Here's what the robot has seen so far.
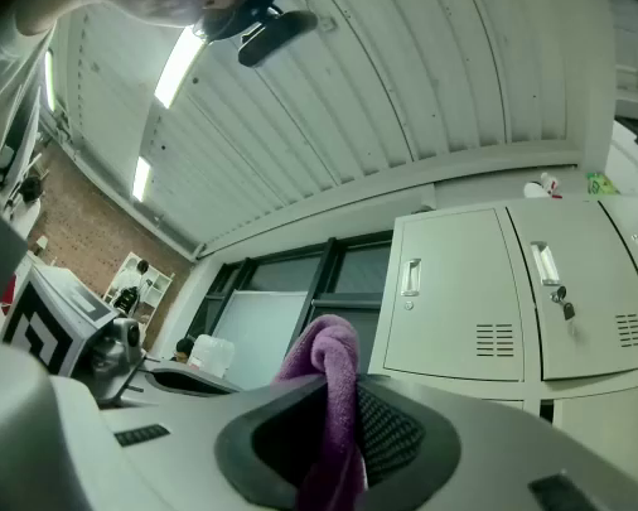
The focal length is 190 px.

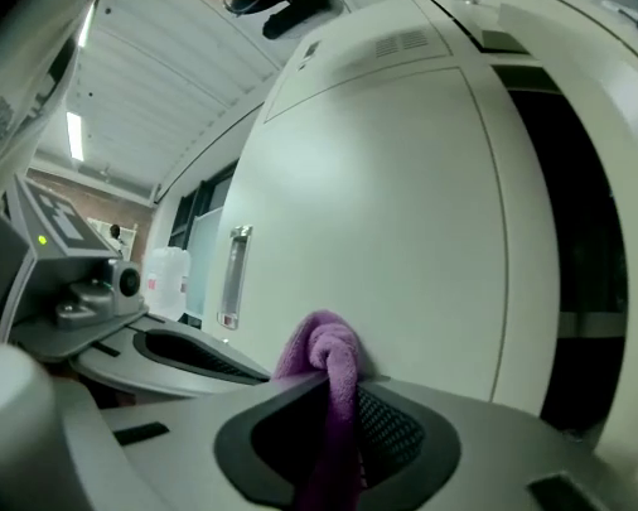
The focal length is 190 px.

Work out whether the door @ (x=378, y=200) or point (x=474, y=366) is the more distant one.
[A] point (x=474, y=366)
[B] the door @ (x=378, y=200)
B
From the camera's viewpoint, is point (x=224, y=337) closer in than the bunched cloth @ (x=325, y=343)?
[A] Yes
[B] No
B
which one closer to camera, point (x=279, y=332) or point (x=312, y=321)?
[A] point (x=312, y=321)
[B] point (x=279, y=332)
A
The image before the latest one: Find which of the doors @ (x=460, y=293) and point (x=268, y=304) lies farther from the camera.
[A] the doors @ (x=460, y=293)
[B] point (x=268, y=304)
B
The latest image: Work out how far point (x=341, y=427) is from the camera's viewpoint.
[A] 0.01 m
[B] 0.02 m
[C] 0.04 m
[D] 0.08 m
D
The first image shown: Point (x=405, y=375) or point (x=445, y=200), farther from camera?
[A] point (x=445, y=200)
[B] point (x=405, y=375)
A
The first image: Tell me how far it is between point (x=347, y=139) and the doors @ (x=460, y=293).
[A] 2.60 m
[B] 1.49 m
B
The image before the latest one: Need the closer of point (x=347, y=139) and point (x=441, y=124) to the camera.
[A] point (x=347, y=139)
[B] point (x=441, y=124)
B
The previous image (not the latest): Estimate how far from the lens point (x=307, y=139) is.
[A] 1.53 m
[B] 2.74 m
A
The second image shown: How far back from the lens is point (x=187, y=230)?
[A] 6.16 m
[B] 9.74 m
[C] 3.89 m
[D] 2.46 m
D
